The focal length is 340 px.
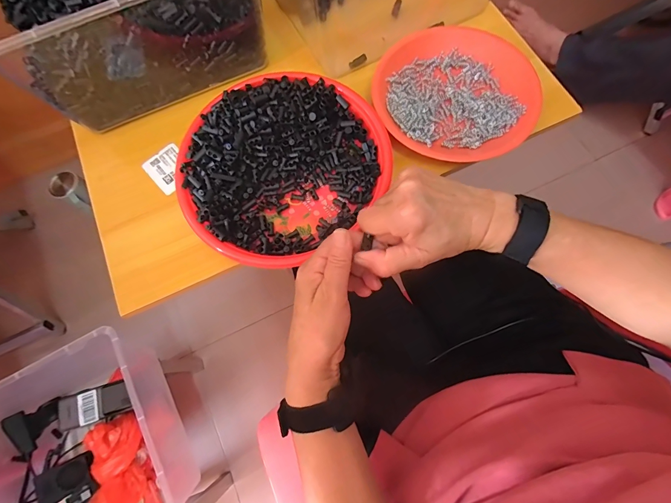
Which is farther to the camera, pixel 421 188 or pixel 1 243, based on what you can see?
pixel 1 243

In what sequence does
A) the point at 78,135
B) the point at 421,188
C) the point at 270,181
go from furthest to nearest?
the point at 78,135 → the point at 270,181 → the point at 421,188

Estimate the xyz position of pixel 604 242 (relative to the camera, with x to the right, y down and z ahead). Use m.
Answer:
(0.212, -0.007, 0.270)

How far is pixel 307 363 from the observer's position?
0.867ft

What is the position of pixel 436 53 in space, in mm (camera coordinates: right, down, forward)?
(133, -261, 452)

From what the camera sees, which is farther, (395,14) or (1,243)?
(1,243)

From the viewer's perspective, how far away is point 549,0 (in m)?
1.214

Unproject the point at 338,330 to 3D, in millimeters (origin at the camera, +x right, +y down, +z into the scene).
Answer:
(3, 62, 269)

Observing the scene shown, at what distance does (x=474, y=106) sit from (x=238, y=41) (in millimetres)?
296

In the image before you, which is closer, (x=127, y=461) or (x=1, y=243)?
(x=127, y=461)

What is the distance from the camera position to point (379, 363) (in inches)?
20.85

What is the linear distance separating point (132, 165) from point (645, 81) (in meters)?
1.180

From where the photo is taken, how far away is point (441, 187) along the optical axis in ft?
0.920

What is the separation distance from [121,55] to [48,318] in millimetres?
830

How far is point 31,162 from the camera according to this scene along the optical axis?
3.610 ft

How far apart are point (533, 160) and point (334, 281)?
0.992 meters

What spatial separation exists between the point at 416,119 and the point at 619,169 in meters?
0.868

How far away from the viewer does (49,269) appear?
0.974 m

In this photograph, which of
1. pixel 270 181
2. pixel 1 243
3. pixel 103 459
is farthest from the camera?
pixel 1 243

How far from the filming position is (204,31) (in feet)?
1.267

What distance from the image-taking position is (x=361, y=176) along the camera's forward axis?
1.299 ft

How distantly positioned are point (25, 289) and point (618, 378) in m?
1.211

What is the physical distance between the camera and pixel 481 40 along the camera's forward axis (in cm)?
43.6
